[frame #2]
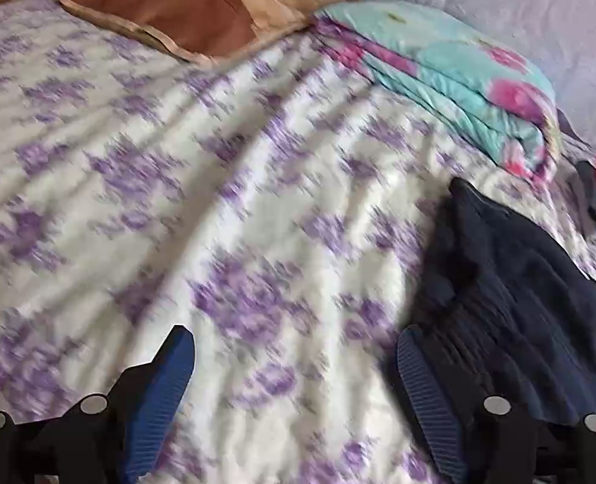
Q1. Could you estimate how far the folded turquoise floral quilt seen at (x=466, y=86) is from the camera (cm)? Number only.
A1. 47.4

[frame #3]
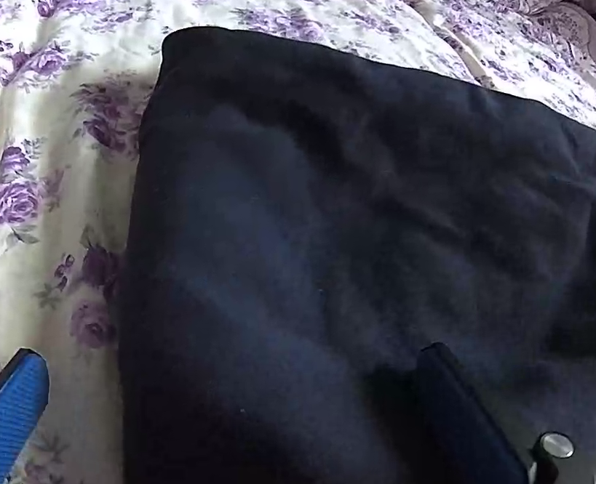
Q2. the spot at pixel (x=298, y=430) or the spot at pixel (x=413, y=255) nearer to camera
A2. spot at pixel (x=298, y=430)

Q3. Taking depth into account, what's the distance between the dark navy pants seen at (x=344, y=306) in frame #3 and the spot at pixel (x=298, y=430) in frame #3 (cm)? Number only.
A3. 4.1

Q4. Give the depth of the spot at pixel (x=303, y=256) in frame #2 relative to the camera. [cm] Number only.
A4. 24.5

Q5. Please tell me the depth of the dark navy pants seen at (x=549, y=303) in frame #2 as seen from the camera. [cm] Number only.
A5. 28.2

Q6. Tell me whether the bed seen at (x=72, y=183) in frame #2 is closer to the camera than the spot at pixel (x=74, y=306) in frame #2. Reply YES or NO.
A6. NO.

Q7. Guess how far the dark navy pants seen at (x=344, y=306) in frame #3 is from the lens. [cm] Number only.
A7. 12.6

